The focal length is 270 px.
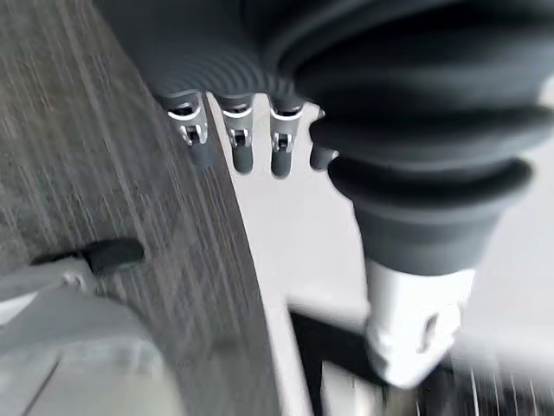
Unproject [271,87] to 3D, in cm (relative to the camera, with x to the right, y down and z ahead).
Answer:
(-0.3, -3.8, 7.3)

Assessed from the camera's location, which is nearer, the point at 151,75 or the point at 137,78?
the point at 151,75

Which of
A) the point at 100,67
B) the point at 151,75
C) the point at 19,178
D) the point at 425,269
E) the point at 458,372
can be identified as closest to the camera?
the point at 425,269

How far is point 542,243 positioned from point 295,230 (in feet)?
1.373

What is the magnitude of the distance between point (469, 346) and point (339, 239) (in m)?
0.254

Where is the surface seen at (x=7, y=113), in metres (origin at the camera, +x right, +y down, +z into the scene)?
(-0.504, -0.202, 0.484)

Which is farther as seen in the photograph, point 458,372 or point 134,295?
point 134,295

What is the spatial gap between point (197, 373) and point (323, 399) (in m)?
0.338

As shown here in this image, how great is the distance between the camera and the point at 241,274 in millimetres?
745

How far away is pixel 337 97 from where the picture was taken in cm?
5.2

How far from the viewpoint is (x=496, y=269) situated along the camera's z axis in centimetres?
32.8

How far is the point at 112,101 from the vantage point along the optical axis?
0.585 meters

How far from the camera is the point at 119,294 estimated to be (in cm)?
57.4

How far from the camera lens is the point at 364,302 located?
51.3 centimetres

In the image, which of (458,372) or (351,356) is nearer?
(458,372)

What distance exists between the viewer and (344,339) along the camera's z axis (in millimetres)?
585

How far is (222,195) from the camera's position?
725 mm

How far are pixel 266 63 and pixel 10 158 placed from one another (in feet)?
2.143

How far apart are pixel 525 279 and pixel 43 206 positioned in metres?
0.772

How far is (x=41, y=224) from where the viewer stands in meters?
0.507

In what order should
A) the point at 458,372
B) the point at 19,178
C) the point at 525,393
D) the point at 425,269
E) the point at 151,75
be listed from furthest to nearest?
the point at 19,178, the point at 458,372, the point at 525,393, the point at 151,75, the point at 425,269

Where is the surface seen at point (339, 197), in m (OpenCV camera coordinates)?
(0.109, -0.049, 0.493)

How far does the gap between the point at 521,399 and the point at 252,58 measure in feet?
1.638
